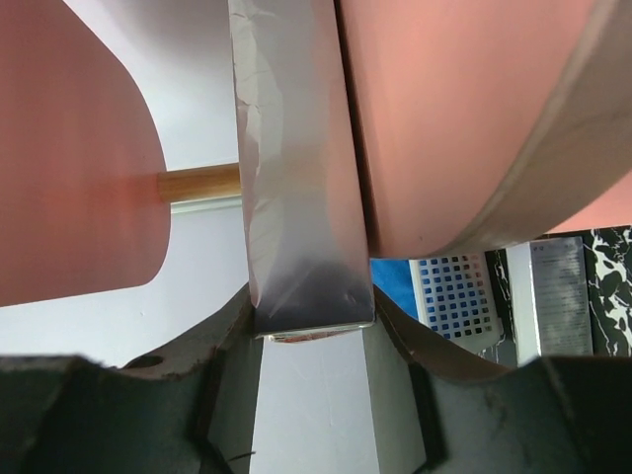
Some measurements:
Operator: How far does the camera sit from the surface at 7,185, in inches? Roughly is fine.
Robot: ~7 inches.
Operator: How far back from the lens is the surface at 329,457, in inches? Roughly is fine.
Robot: ~31 inches.
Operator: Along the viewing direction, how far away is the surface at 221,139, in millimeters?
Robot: ~552 millimeters.
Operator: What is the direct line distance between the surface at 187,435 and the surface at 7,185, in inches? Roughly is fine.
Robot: ~7 inches.
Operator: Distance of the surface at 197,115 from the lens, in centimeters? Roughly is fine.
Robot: ~47 centimeters.
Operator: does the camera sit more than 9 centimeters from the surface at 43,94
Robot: Yes.
